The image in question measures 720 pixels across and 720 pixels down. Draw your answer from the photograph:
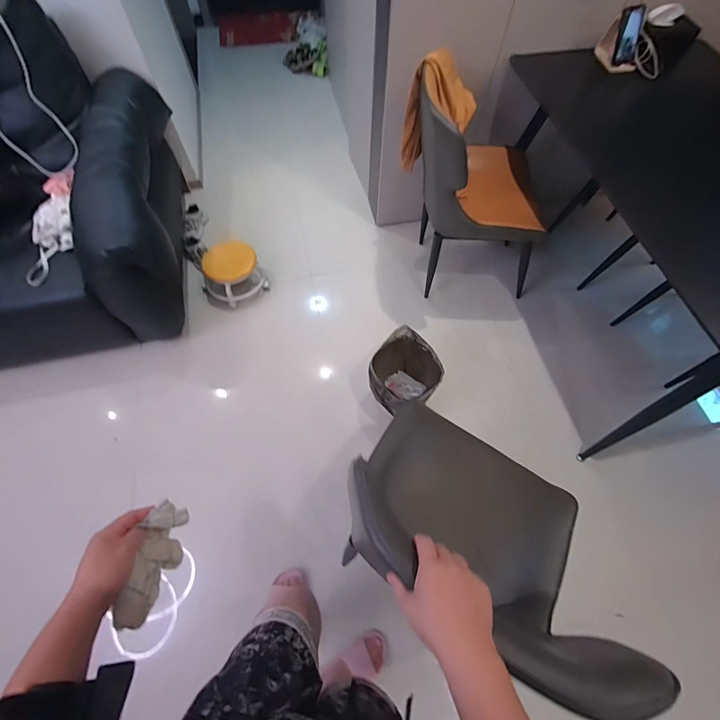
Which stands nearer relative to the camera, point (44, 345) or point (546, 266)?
point (44, 345)

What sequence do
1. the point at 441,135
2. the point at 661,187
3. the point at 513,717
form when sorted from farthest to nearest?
1. the point at 661,187
2. the point at 441,135
3. the point at 513,717

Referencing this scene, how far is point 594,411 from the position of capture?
1.80 m

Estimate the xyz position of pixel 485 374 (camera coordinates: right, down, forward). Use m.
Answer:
(0.579, 0.067, 1.691)

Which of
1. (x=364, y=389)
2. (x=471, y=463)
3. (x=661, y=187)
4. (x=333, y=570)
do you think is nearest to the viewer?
(x=471, y=463)

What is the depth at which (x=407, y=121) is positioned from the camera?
4.349 ft

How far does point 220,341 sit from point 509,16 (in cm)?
166.2

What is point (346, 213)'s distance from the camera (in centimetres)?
204.4

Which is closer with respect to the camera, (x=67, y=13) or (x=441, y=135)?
(x=441, y=135)

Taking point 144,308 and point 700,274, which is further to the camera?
point 700,274

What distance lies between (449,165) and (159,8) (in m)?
1.87

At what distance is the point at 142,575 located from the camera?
46.3 cm

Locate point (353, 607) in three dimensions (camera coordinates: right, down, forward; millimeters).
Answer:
(-20, 802, 1184)

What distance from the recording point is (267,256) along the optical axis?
1819 mm

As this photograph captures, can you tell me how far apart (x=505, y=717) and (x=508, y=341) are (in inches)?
60.82

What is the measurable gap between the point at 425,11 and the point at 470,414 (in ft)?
4.96

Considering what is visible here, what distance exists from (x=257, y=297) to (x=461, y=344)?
100.5cm

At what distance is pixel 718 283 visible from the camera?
5.282ft

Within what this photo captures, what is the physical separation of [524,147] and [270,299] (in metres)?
1.32

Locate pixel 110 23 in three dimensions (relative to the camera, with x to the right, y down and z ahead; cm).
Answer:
(-99.9, -134.7, 146.0)

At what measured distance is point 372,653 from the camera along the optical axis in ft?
3.64

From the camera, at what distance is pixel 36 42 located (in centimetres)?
118.1

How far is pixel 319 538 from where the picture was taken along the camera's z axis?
136.7 centimetres
